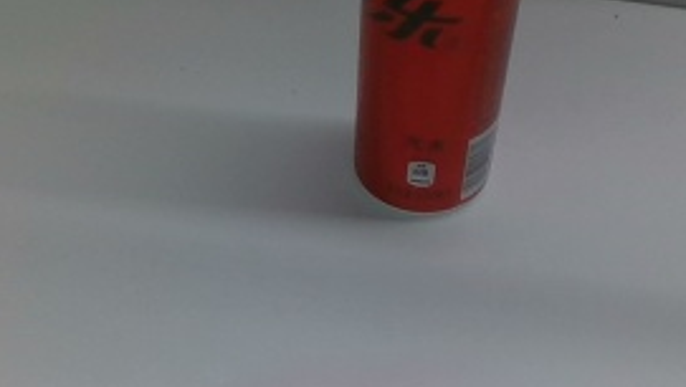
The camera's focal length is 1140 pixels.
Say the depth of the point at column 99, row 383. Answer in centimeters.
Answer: 40.8 cm
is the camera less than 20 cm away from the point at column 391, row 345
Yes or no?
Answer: no
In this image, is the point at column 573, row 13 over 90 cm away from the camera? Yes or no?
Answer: no
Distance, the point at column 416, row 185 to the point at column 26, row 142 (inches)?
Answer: 6.6 in
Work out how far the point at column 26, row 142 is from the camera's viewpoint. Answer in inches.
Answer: 19.3 in
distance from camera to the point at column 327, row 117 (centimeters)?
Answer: 51.3 cm
